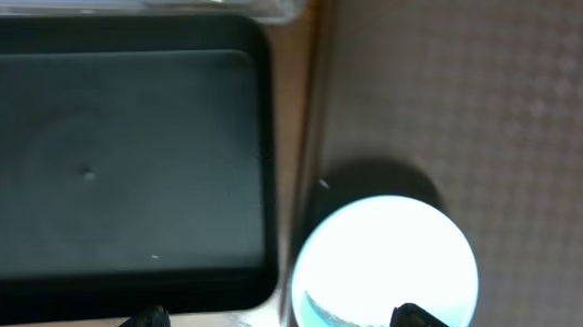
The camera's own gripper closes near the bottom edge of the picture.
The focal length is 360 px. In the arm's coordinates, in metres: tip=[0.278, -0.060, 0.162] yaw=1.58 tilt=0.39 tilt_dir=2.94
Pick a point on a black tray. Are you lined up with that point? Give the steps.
Black tray: pixel (102, 193)
Going straight down, the gripper lands at: (257, 225)
Gap right in the image ≈ -0.113 m
Gap up in the image ≈ 0.024 m
Image right, in the arm's axes = (cos(yaw), sin(yaw)) = (cos(1.58), sin(1.58)) = (-0.009, 1.000)
Image up, in the arm's axes = (-sin(yaw), cos(yaw)) = (-1.000, -0.009)
Move = gap right · image right + gap up · image up = -0.113 · (-0.009, 1.000) + 0.024 · (-1.000, -0.009) = (-0.023, -0.113) m
Goal = tip + move = (0.278, -0.060) + (-0.023, -0.113) = (0.255, -0.173) m
Length of the move = √((-0.023)² + (-0.113)²) = 0.115 m
Lined up (within 0.02 m)? 0.115 ≥ 0.02, so no
